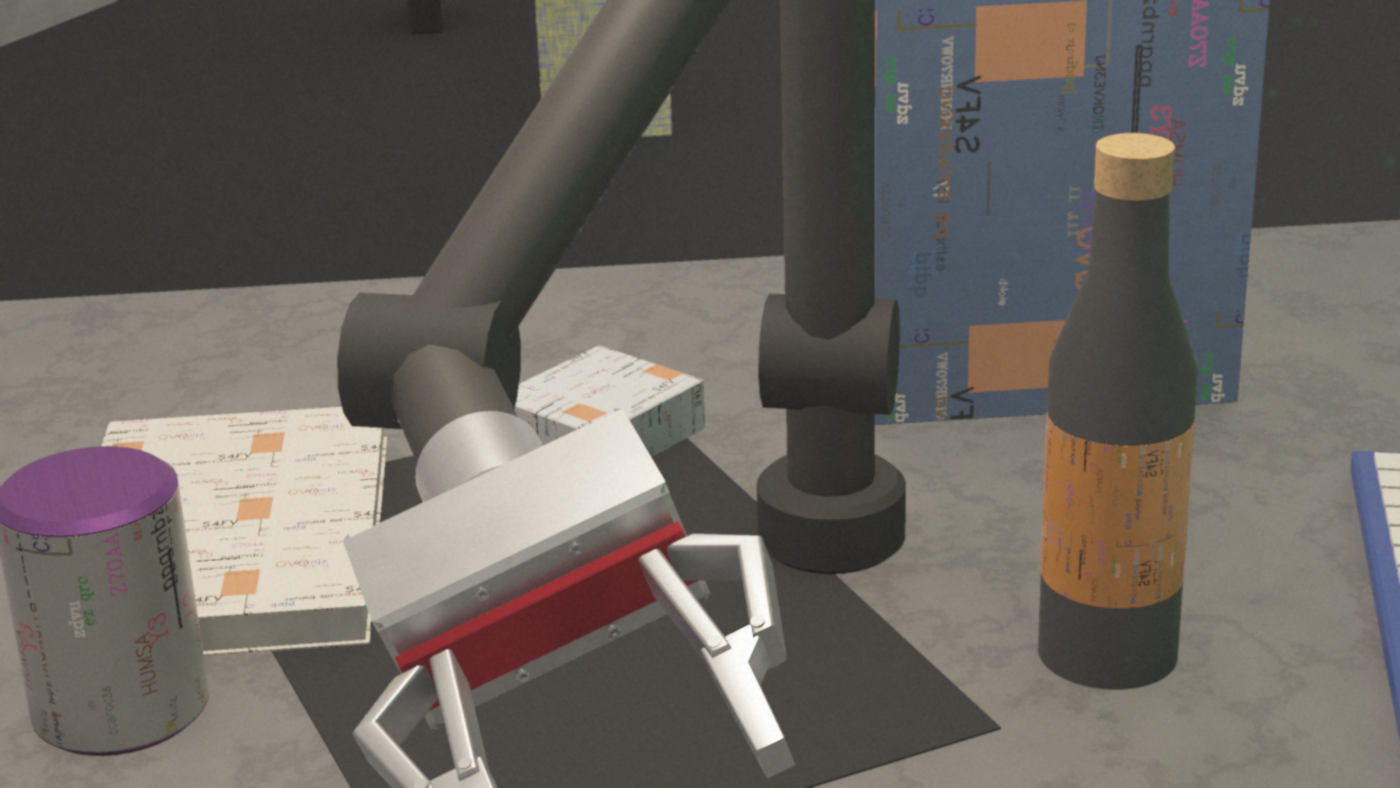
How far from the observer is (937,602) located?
102.2cm

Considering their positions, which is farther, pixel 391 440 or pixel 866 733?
pixel 391 440

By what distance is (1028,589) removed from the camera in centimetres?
103.0

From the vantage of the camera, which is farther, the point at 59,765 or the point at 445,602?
the point at 59,765

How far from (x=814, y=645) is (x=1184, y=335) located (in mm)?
214

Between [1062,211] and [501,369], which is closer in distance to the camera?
[501,369]

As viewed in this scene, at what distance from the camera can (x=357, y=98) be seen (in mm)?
3860

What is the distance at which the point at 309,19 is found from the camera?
4.319 metres

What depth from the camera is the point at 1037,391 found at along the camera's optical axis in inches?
46.69

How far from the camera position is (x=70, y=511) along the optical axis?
2.922 feet

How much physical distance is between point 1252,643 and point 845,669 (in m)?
0.178

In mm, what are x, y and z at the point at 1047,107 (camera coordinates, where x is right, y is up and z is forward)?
(172, 142, 1120)

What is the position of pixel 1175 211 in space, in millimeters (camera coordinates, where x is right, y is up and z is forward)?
(242, 93, 1149)

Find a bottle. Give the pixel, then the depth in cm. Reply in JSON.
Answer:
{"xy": [1119, 440], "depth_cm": 90.3}

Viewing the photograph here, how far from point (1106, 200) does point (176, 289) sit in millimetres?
2390

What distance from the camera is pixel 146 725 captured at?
92.5 cm

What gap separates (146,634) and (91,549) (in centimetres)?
4.7

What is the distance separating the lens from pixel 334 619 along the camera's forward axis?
3.271 ft
